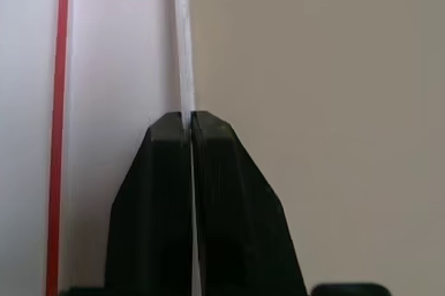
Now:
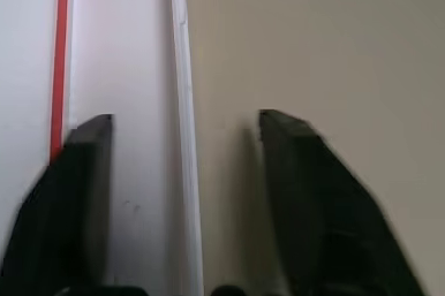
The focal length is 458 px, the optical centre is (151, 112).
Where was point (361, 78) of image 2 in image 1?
out of view
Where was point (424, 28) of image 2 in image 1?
out of view
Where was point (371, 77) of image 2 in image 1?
out of view
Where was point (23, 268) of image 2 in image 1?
on the gripper
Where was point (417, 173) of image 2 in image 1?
out of view
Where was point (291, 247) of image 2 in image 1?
on the gripper
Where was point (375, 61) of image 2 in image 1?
out of view
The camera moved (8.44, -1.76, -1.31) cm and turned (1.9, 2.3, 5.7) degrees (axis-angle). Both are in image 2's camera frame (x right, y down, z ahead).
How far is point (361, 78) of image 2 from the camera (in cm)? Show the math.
In image 1: out of view, so can't triangulate
Estimated depth ~ 13.7 cm
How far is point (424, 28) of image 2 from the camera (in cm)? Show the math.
In image 1: out of view, so can't triangulate
Estimated depth ~ 14.2 cm
